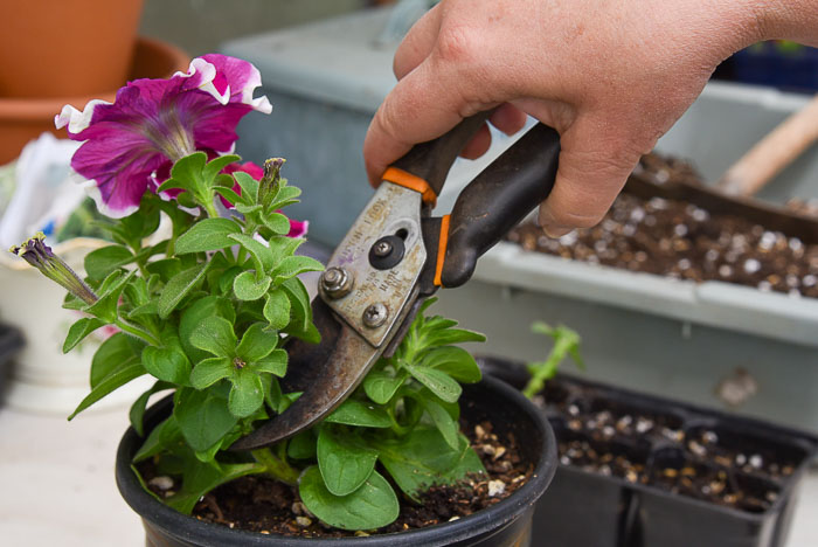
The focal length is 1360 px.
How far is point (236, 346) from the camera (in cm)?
45.6
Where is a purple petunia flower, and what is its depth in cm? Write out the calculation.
Location: (159, 126)
Edges: (77, 171), (260, 75)
Span in the image = √((260 - 77)² + (171 - 75)²) = 207 px
Actual span ≈ 7.2 cm
Distance = focal length × actual span / span in the image = 1360 × 7.2 / 207 = 47.3 cm
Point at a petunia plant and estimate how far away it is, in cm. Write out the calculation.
Location: (236, 311)
Edges: (71, 108), (394, 518)
Span in the image = √((394 - 71)² + (518 - 108)²) = 522 px
Actual span ≈ 18.3 cm
Distance = focal length × actual span / span in the image = 1360 × 18.3 / 522 = 47.7 cm
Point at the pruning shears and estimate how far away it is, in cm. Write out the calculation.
Location: (403, 264)
Edges: (242, 449), (539, 124)
Span in the image = √((539 - 242)² + (449 - 124)²) = 440 px
Actual span ≈ 15.8 cm
Distance = focal length × actual span / span in the image = 1360 × 15.8 / 440 = 48.8 cm
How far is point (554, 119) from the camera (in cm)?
49.0
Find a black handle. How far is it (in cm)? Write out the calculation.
Location: (499, 201)
Edges: (441, 279), (553, 130)
Span in the image = √((553 - 441)² + (279 - 130)²) = 186 px
Actual span ≈ 6.7 cm
Distance = focal length × actual span / span in the image = 1360 × 6.7 / 186 = 49.0 cm
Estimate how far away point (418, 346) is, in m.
0.501
